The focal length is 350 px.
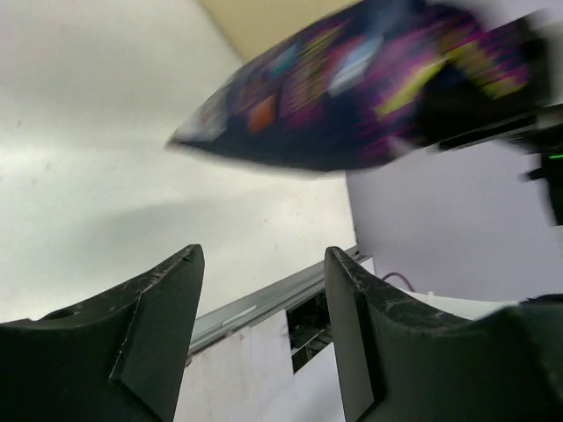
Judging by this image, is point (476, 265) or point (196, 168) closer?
point (196, 168)

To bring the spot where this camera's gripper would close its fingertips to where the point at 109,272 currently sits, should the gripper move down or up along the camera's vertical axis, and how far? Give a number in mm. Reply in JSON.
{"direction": "down", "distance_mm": 46}

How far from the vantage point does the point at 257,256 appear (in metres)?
0.561

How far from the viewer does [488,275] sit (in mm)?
752

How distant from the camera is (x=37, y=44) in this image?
0.338m

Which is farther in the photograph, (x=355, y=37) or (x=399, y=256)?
(x=399, y=256)

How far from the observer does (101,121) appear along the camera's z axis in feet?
1.252

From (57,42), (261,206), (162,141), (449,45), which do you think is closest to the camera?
(449,45)

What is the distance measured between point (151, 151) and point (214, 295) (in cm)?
21.0

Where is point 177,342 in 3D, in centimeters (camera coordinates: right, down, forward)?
(-3.2, 4.2, 11.2)

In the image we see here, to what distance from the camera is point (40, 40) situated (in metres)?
0.341

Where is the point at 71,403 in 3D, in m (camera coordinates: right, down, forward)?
(-0.036, 0.034, 0.061)

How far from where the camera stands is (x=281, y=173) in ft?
2.088

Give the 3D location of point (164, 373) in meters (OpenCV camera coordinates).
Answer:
(-0.032, 0.046, 0.099)

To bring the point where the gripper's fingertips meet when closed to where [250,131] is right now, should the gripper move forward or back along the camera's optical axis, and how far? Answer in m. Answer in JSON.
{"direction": "forward", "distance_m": 0.074}

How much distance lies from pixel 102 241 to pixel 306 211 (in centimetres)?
40.9

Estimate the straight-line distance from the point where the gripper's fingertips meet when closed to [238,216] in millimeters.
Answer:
391

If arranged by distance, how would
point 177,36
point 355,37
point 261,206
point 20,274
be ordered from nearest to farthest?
point 355,37
point 20,274
point 177,36
point 261,206

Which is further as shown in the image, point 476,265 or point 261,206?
point 476,265

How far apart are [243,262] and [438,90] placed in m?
0.370

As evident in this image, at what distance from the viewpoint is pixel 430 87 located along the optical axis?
24.4 cm

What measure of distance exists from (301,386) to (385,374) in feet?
2.038

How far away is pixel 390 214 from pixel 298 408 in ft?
1.610

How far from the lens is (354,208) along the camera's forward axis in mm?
908

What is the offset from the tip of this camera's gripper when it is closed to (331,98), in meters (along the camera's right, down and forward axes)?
(0.033, -0.075, 0.023)

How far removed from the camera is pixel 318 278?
0.700m
